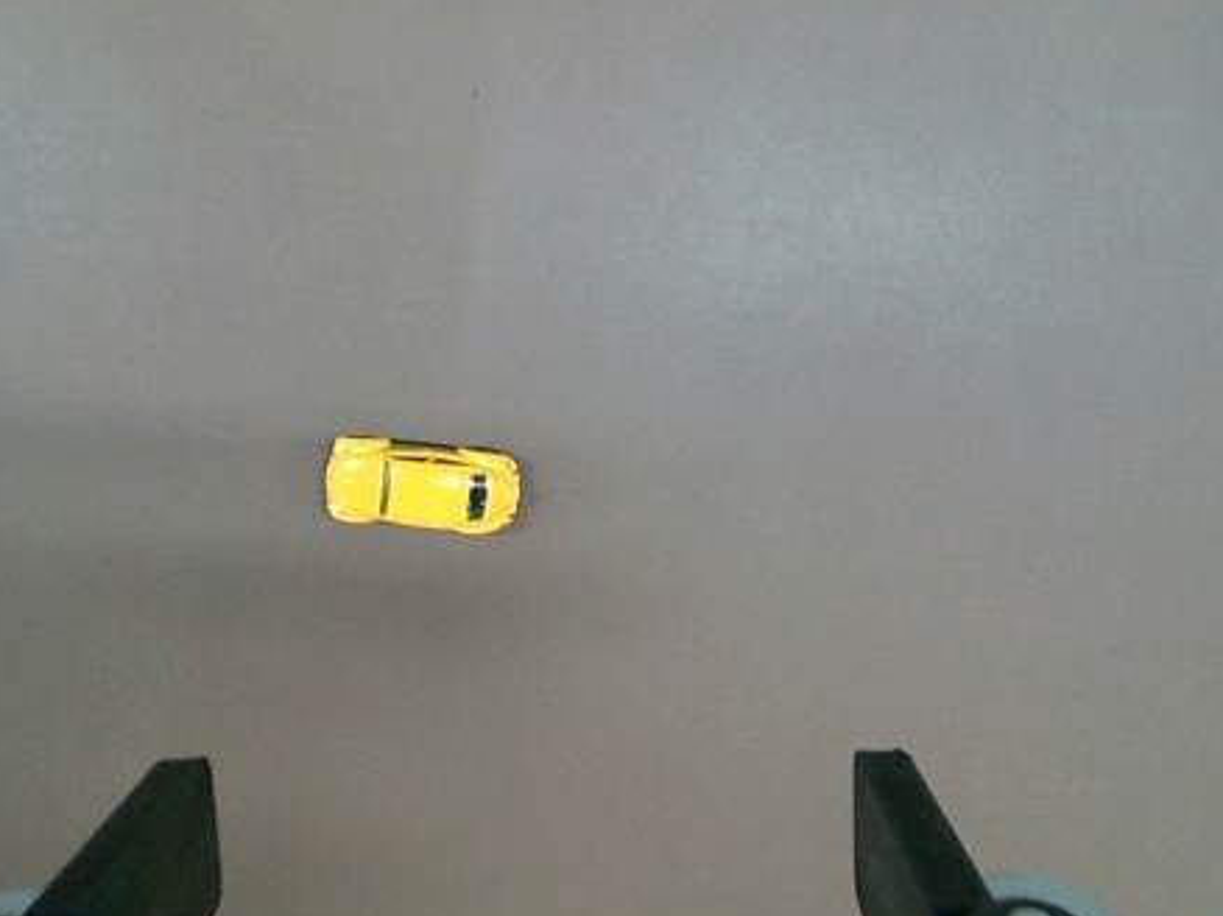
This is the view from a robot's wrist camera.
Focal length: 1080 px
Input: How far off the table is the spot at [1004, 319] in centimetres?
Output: 0.0
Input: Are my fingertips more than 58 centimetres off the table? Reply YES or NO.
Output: NO
